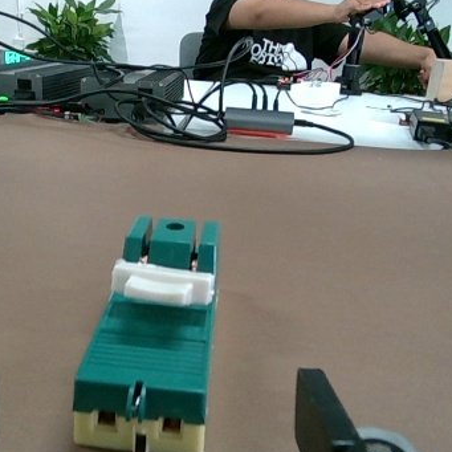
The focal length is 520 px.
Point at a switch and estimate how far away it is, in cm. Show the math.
Location: (153, 343)
Opposite edges: (94, 331), (213, 342)
Apparent size = sqrt((213 - 94)^2 + (342 - 331)^2) = 120 px
True size: about 4.3 cm
Distance = focal length * true size / apparent size = 520 * 4.3 / 120 = 18.6 cm
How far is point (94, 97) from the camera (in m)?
0.701
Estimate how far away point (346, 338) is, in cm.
24.5
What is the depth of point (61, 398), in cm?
19.6
